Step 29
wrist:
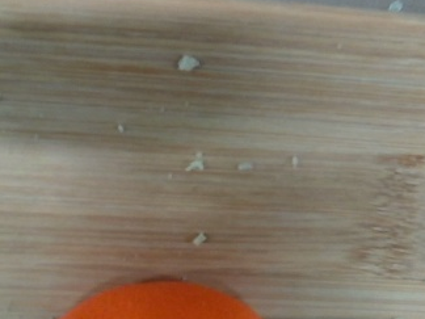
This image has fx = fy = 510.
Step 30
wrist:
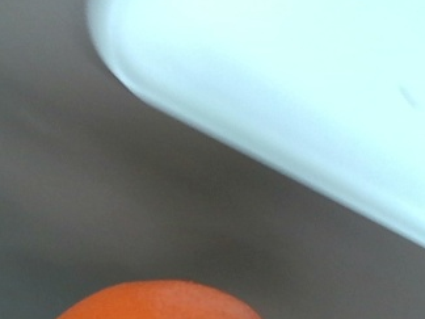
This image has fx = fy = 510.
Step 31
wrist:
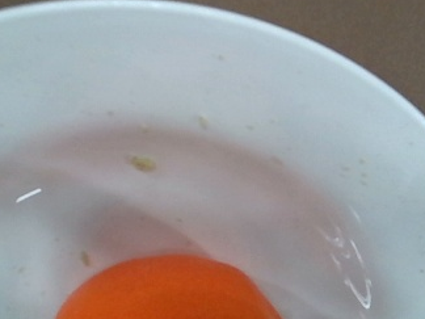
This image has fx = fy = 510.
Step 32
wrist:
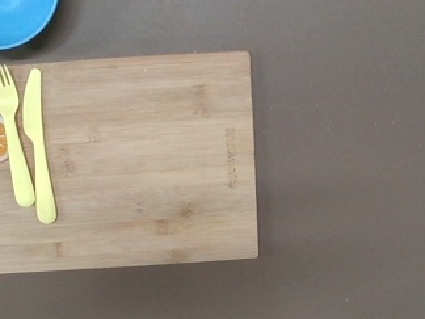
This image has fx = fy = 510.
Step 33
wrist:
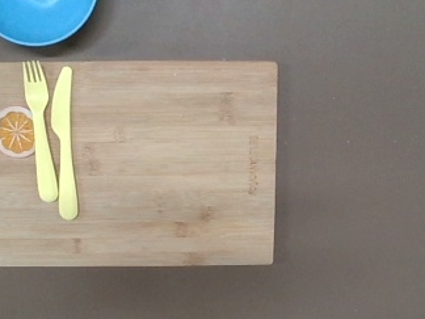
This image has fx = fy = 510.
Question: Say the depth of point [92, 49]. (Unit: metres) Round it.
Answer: Around 0.57 metres

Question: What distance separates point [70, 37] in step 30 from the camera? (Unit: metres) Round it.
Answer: Around 0.22 metres

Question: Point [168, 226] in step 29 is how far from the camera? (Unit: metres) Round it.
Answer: Around 0.13 metres

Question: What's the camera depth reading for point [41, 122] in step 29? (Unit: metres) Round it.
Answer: Around 0.12 metres

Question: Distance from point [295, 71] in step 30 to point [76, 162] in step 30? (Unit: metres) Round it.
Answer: Around 0.11 metres

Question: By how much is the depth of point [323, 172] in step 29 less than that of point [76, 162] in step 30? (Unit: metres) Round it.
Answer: 0.10 metres

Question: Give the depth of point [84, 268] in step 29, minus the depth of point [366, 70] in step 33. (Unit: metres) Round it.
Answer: -0.46 metres

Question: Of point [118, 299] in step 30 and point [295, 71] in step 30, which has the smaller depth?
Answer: Point [118, 299] in step 30

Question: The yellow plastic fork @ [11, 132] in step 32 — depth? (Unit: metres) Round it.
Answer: Around 0.55 metres

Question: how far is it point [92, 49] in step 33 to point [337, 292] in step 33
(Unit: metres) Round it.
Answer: Around 0.41 metres

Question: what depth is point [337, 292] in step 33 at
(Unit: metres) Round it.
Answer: Around 0.63 metres

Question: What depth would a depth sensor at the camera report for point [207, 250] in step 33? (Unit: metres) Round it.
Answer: Around 0.60 metres

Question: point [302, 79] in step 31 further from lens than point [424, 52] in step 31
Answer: No

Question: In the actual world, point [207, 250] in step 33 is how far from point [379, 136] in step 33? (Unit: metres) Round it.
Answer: Around 0.24 metres

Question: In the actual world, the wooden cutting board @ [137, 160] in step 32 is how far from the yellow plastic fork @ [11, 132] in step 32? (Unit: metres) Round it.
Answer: Around 0.14 metres

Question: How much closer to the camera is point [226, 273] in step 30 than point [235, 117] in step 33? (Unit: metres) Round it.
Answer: 0.32 metres

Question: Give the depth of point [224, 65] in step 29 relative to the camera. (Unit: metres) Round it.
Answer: Around 0.12 metres

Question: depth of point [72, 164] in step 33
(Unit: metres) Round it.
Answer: Around 0.57 metres

